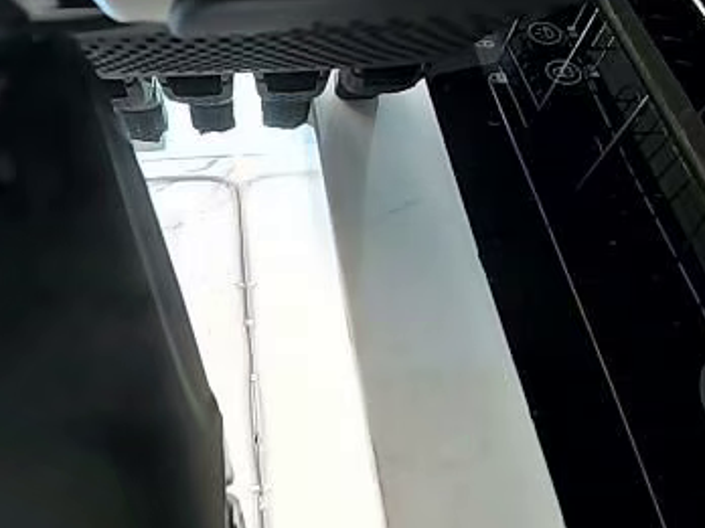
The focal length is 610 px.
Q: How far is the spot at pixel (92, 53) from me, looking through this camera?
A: 7.3 cm.
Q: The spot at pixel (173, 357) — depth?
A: 5.8 cm.
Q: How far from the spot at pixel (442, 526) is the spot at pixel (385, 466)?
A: 1.4 cm.
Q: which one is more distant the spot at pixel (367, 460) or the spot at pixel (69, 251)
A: The spot at pixel (367, 460).
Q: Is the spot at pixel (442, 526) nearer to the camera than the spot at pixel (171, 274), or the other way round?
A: The spot at pixel (171, 274).
